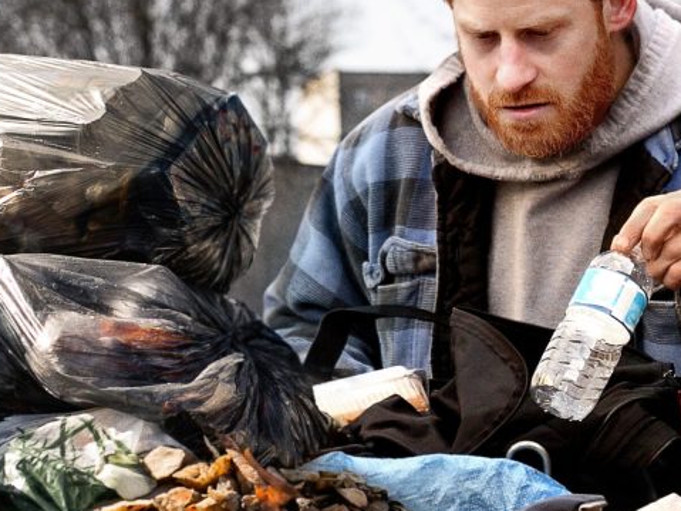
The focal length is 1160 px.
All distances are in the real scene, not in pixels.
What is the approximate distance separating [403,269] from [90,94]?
0.98m

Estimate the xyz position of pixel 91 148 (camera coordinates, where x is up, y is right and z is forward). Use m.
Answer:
(0.14, -0.33, 1.61)

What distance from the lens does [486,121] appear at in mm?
2322

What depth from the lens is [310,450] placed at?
1648 millimetres

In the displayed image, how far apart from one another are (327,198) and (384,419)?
3.17 feet

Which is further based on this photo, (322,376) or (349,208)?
(349,208)

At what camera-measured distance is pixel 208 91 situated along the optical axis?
178 cm

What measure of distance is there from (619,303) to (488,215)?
0.83 meters

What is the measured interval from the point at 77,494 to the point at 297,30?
15572mm

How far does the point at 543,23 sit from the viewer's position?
6.61 feet

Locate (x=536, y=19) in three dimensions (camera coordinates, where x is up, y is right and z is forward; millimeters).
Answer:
(414, 344, 2011)

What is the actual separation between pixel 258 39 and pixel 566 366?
1540 cm

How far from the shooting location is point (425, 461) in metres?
1.57

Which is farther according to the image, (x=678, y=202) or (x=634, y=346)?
(x=634, y=346)

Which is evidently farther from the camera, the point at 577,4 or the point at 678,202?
the point at 577,4

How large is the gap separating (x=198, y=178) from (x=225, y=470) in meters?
0.53

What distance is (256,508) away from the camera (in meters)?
1.30

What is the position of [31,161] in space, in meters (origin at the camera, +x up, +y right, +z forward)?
(0.13, -0.41, 1.61)

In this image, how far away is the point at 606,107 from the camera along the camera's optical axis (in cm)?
221

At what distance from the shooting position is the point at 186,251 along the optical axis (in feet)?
5.63

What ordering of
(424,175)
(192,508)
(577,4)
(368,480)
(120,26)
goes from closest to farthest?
1. (192,508)
2. (368,480)
3. (577,4)
4. (424,175)
5. (120,26)

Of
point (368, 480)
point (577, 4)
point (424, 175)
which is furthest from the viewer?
point (424, 175)

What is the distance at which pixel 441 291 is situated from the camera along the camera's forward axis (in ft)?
7.78
